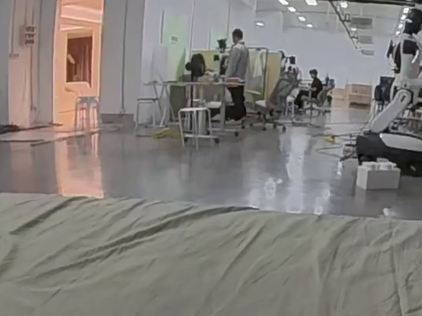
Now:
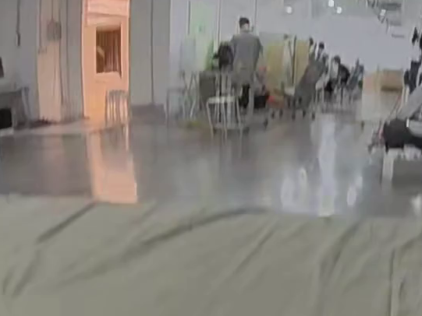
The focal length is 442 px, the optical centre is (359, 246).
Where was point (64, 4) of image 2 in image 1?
[37, 9]
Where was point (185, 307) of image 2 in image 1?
[181, 299]
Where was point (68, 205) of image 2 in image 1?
[45, 200]
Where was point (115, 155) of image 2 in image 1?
[82, 163]
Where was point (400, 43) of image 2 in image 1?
[370, 59]
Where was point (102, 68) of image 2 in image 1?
[72, 77]
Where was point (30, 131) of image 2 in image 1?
out of view
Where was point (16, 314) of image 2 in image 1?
out of view
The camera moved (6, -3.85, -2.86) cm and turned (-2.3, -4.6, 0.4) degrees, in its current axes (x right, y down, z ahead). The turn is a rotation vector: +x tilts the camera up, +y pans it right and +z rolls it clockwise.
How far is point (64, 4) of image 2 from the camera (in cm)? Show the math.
In image 1: (37, 9)
Lens distortion: too large to triangulate
Estimated depth ~ 580.0 cm
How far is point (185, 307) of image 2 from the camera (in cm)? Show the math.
In image 1: (181, 299)
Lens distortion: too large to triangulate
Estimated depth ~ 60.2 cm
